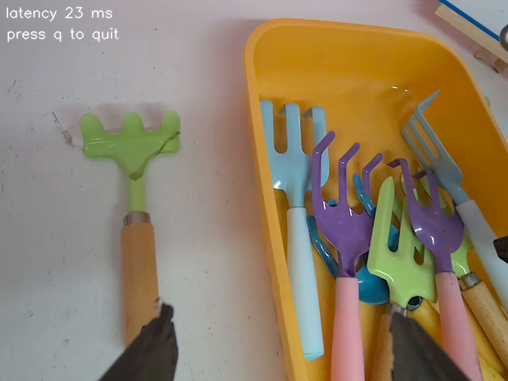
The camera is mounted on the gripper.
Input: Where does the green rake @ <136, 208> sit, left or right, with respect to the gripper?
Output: Left.
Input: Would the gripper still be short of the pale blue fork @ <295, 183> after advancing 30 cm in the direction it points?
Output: No.
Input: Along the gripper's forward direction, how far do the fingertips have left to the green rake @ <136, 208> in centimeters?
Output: Approximately 15 cm.
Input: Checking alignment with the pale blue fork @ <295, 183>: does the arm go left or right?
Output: Right.
